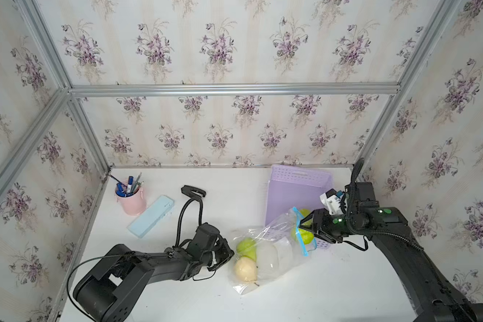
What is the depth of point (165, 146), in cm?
119.0
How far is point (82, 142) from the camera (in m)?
1.090
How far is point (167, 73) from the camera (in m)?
0.944
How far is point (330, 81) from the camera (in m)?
0.977
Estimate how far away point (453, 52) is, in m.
0.779
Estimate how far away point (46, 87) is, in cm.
86.5
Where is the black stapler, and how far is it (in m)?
(188, 191), 1.117 m
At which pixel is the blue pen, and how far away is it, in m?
(130, 179), 1.017 m
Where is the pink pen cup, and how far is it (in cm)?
(136, 204), 102.8 cm
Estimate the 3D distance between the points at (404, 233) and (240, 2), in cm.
76.6
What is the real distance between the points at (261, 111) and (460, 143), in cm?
64.2
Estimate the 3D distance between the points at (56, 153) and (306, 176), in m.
0.961
